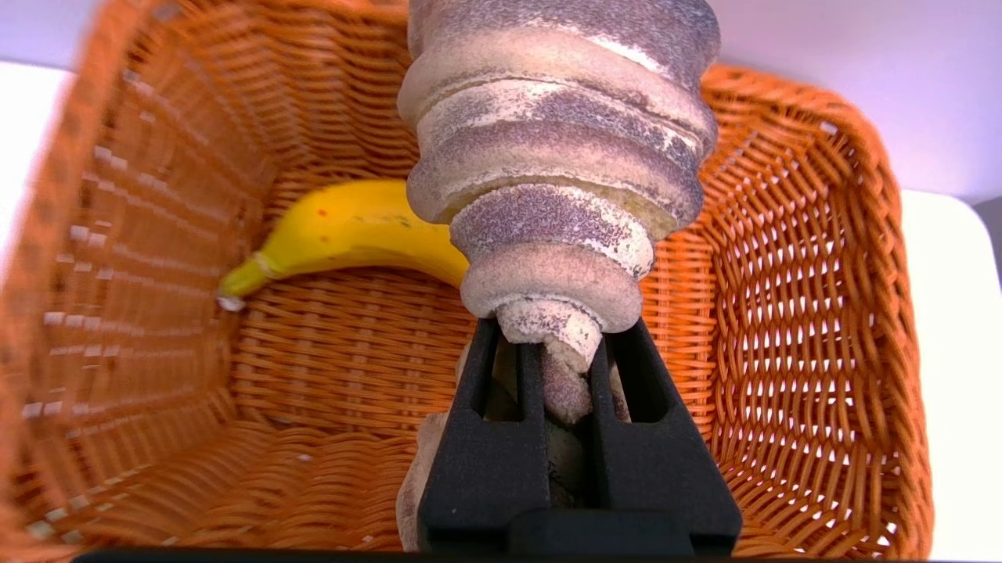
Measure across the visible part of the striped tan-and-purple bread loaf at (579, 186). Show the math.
Physical size ~ 5.2 cm
Opposite edges: (408, 186), (700, 186)
Size in the image = 700 - 408 = 292 px
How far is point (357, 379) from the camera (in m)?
0.217
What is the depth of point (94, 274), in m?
0.152
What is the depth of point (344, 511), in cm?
17.0
